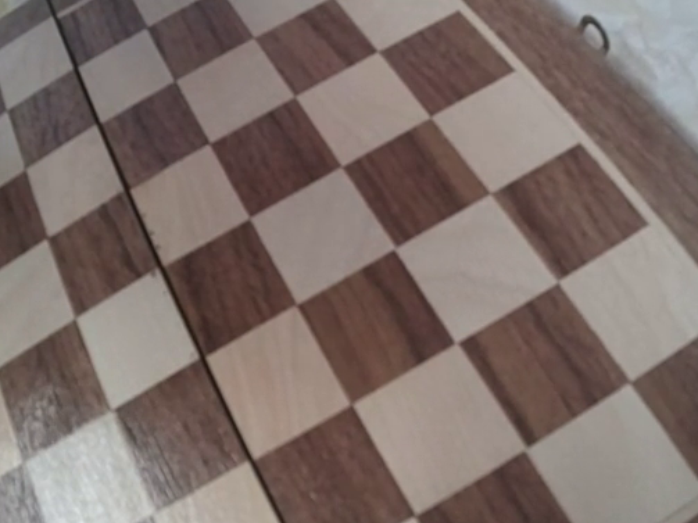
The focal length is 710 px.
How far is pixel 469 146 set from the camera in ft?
0.64

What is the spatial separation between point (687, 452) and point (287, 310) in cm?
10.4

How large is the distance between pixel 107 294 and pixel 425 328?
90 millimetres

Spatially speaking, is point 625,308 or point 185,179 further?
point 185,179

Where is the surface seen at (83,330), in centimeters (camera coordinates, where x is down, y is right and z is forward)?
(2.0, -7.5, 19.2)

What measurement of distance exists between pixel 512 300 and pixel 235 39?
126 mm

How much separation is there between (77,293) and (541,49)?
156 mm

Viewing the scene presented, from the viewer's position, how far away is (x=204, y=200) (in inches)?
7.96

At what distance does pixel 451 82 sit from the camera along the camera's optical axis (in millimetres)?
205

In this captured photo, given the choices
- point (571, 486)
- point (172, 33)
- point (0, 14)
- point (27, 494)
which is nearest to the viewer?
point (571, 486)

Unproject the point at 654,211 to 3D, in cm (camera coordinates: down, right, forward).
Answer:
(-1.3, 8.0, 17.8)

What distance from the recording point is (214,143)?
0.691 feet

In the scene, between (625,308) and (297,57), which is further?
(297,57)

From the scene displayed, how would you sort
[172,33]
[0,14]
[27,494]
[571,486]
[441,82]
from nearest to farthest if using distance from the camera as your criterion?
[571,486]
[27,494]
[441,82]
[172,33]
[0,14]

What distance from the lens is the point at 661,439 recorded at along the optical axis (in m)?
0.15

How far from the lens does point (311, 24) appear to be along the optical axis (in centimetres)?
22.4

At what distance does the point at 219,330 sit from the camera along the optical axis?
0.605 ft

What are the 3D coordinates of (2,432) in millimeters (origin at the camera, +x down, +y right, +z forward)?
(48, -97, 184)

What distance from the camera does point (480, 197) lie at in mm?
188

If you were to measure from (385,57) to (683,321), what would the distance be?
0.12 m

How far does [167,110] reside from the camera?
0.22 meters

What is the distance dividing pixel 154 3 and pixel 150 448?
0.519ft

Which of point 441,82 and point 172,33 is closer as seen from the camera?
point 441,82
